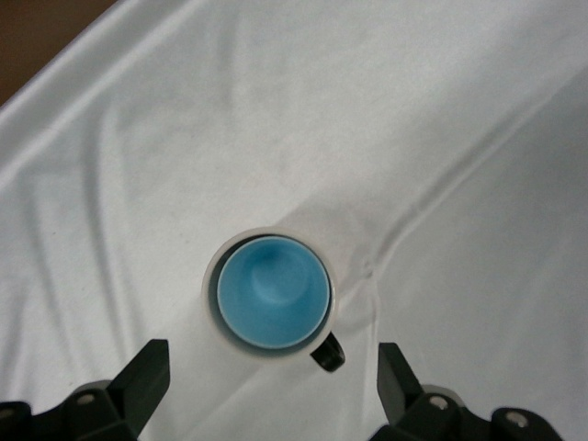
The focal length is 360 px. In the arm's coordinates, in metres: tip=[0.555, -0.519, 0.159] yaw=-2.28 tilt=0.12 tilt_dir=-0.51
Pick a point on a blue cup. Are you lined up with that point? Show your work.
Blue cup: at (273, 292)
Spot straight below the gripper: (285, 317)
Offset right in the image ≈ -0.009 m
Offset up in the image ≈ 0.016 m
Image right, in the arm's axes = (cos(yaw), sin(yaw)) = (cos(-2.28), sin(-2.28)) = (-0.651, -0.759)
Image up, in the arm's axes = (-sin(yaw), cos(yaw)) = (0.759, -0.651)
Move = offset right × image right + offset up × image up = -0.009 × (-0.651, -0.759) + 0.016 × (0.759, -0.651) = (0.018, -0.004) m
Target = tip + move = (0.555, -0.519) + (0.018, -0.004) = (0.573, -0.523) m
Length of the move = √(0.018² + (-0.004)²) = 0.018 m
Lined up (within 0.02 m)? 0.018 < 0.02, so yes
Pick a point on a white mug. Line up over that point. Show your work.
White mug: at (211, 287)
Spot straight below the gripper: (285, 317)
Offset right in the image ≈ -0.050 m
Offset up in the image ≈ 0.023 m
Image right, in the arm's axes = (cos(yaw), sin(yaw)) = (cos(-2.28), sin(-2.28)) = (-0.651, -0.759)
Image up, in the arm's axes = (-sin(yaw), cos(yaw)) = (0.759, -0.651)
Move = offset right × image right + offset up × image up = -0.050 × (-0.651, -0.759) + 0.023 × (0.759, -0.651) = (0.050, 0.023) m
Target = tip + move = (0.555, -0.519) + (0.050, 0.023) = (0.605, -0.496) m
Length of the move = √(0.050² + 0.023²) = 0.055 m
Lined up before moving (within 0.02 m)? 0.055 ≥ 0.02, so no
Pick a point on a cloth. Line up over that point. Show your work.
Cloth: at (413, 110)
Spot straight below the gripper: (285, 317)
Offset right in the image ≈ 0.115 m
Offset up in the image ≈ 0.170 m
Image right, in the arm's axes = (cos(yaw), sin(yaw)) = (cos(-2.28), sin(-2.28)) = (-0.651, -0.759)
Image up, in the arm's axes = (-sin(yaw), cos(yaw)) = (0.759, -0.651)
Move = offset right × image right + offset up × image up = 0.115 × (-0.651, -0.759) + 0.170 × (0.759, -0.651) = (0.054, -0.198) m
Target = tip + move = (0.555, -0.519) + (0.054, -0.198) = (0.609, -0.717) m
Length of the move = √(0.054² + (-0.198)²) = 0.205 m
Lined up before moving (within 0.02 m)? 0.205 ≥ 0.02, so no
